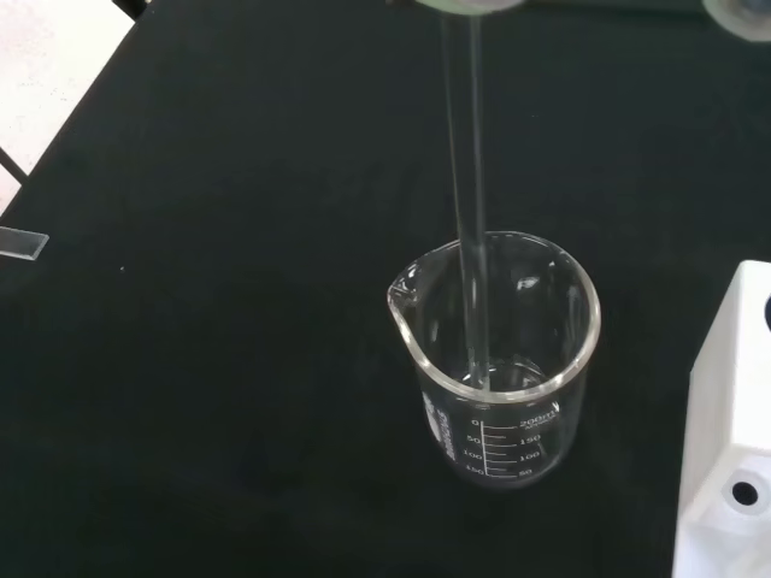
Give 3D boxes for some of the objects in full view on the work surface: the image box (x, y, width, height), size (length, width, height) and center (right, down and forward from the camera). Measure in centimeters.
clear glass beaker: [388, 232, 213, 257]; [6.7, 6.6, 9.8]; [4.4, 3.4, 29.2] cm

